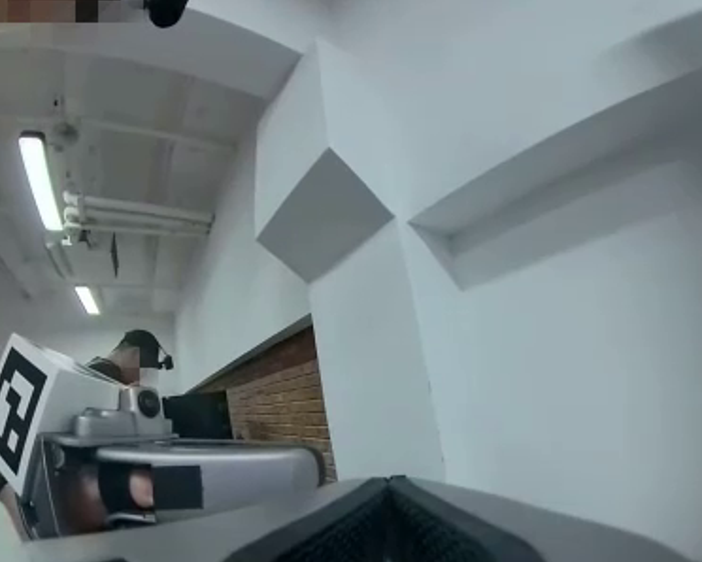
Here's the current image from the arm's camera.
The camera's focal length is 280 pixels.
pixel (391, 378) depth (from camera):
55 centimetres
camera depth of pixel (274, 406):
144 centimetres
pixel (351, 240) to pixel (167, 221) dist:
236 centimetres
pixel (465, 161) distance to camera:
49 centimetres
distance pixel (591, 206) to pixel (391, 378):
51 centimetres
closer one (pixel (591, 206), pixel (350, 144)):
Pixel (591, 206)
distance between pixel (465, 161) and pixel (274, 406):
145 centimetres
